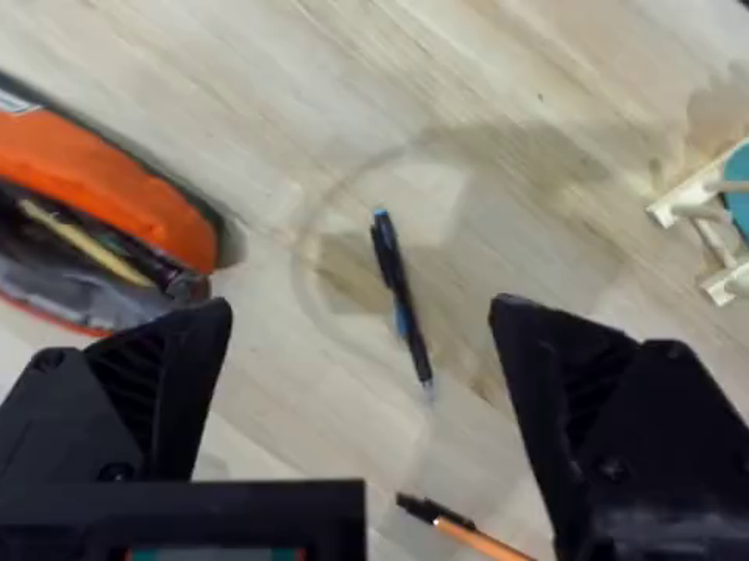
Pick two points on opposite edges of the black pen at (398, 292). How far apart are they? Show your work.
Physical size ≈ 14.6 cm
Edge pixels: (376, 211), (427, 399)
Size in the image = √((427 − 376)² + (399 − 211)²) = 195 px
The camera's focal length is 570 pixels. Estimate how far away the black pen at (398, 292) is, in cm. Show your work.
Distance = focal length × physical size / size in the image = 570 × 14.6 / 195 = 42.7 cm
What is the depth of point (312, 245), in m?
0.414
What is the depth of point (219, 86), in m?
0.400
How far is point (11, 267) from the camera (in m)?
0.348
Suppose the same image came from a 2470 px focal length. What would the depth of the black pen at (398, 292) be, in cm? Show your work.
Distance = focal length × physical size / size in the image = 2470 × 14.6 / 195 = 184.9 cm
